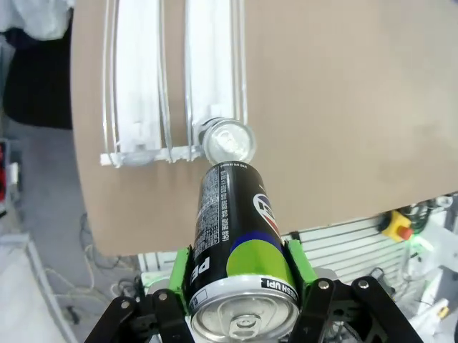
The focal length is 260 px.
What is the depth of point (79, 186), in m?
1.22
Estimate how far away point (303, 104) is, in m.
0.43
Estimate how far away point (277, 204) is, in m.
0.46
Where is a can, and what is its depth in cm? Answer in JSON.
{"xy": [244, 294], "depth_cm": 9.4}
